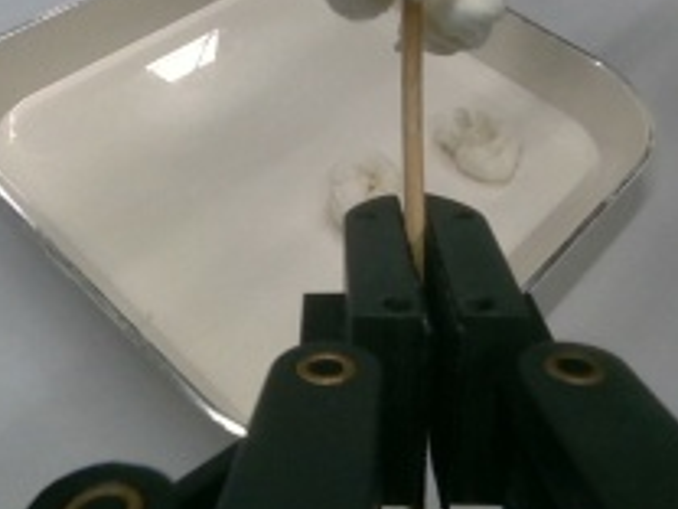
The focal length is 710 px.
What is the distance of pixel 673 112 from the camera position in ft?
0.73

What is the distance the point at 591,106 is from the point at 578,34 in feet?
0.16

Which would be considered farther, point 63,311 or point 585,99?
point 585,99

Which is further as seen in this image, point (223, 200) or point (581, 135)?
point (581, 135)

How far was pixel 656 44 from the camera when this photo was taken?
9.60 inches

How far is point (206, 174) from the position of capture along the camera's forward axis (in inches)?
7.39

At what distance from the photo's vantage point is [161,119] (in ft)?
0.65

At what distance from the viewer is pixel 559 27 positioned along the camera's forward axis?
24.4cm

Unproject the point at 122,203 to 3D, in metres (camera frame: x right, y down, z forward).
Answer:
(-0.056, -0.013, 0.180)

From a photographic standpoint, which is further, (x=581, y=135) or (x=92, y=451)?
(x=581, y=135)

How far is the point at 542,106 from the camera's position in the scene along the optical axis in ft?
0.71

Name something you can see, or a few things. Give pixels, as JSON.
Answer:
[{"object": "thin wooden skewer", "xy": [418, 70]}]

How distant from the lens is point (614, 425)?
0.06 meters

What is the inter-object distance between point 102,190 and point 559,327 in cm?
12.0

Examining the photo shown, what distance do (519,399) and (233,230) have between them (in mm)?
120

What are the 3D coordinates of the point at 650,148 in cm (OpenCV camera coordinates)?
(8.2, -2.8, 18.5)

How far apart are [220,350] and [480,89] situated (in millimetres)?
117

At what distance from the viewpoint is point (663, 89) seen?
23.0 cm
